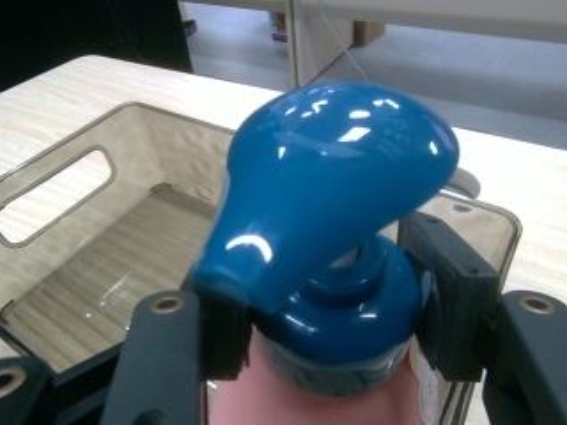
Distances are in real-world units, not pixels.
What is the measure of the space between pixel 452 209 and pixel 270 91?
0.302 metres

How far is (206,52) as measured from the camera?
220.3 cm

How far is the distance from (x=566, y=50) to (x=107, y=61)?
2.132 meters

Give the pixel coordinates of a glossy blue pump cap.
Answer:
(328,231)

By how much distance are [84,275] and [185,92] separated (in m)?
0.264

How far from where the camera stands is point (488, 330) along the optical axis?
0.067 metres

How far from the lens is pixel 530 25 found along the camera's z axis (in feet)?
3.935

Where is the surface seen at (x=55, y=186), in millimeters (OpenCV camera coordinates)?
(-201, -23, 343)

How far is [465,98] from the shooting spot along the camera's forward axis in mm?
1589

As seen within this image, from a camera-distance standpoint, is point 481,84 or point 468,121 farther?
point 481,84

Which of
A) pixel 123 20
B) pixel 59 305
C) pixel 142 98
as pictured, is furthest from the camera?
pixel 123 20

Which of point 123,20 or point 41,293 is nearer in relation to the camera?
point 41,293

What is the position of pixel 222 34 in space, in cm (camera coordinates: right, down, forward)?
(-37.6, -109.7, 237.3)

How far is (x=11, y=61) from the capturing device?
3.206 feet

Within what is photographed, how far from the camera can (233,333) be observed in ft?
0.229

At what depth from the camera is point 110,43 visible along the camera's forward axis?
1.198 m

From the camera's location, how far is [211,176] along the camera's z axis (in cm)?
28.3

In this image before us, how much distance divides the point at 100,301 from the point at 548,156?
14.08 inches
